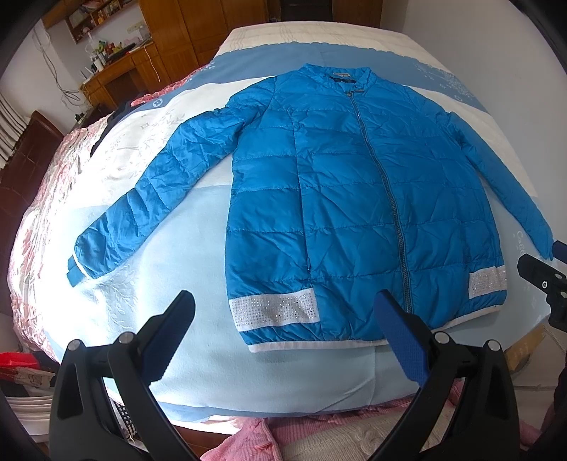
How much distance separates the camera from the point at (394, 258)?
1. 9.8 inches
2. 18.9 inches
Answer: 1
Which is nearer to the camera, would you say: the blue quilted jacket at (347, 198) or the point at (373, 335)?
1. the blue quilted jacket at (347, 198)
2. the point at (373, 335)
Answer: 2
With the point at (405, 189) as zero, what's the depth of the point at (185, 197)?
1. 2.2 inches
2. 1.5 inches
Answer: 1
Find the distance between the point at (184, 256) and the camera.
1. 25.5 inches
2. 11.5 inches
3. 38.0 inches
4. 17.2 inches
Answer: 2
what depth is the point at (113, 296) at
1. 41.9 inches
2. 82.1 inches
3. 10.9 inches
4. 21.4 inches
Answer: 3
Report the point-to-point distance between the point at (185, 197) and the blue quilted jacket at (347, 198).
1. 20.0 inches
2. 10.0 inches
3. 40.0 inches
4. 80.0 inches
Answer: 2
